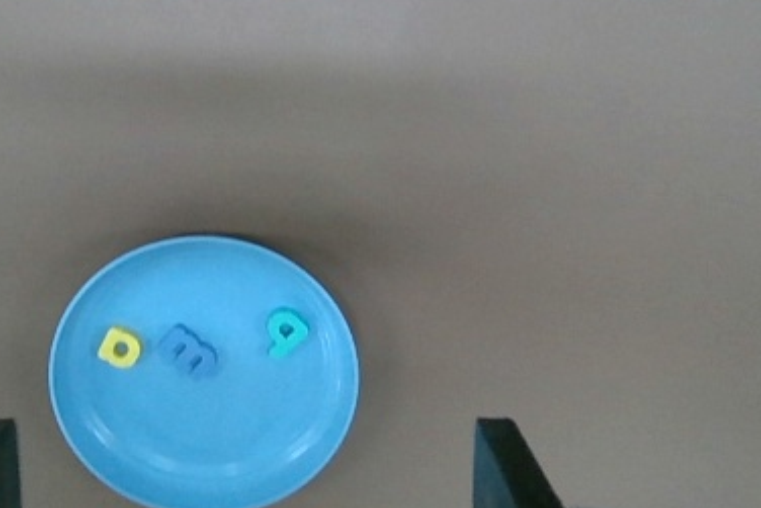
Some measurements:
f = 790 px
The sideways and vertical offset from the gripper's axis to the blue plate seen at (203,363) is 5 cm left and 12 cm down.
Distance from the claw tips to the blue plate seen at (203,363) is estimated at 37 cm.
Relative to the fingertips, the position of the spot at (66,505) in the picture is lower.
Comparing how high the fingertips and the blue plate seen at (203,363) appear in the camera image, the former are lower.
